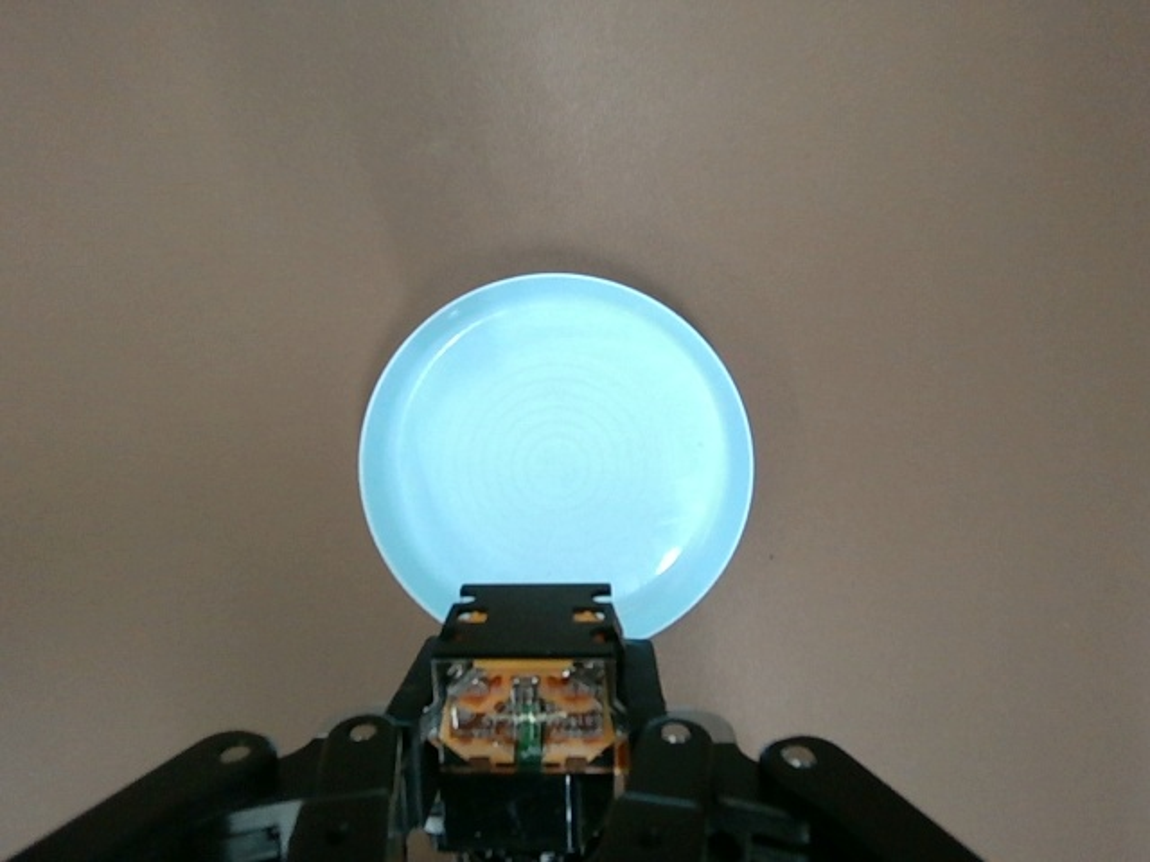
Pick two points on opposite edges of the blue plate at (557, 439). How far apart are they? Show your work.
Physical size ~ 18.5 cm
Edge pixels: (361, 433), (751, 469)
Size in the image = sqrt((751 - 361)**2 + (469 - 433)**2) = 392 px
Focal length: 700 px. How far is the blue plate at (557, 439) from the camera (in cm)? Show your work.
Depth = focal length * physical size / size in the image = 700 * 18.5 / 392 = 33.0 cm
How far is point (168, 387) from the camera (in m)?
0.342
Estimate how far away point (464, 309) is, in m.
0.322
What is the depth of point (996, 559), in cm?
35.8
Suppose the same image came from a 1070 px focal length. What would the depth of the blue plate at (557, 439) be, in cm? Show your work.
Depth = focal length * physical size / size in the image = 1070 * 18.5 / 392 = 50.5 cm
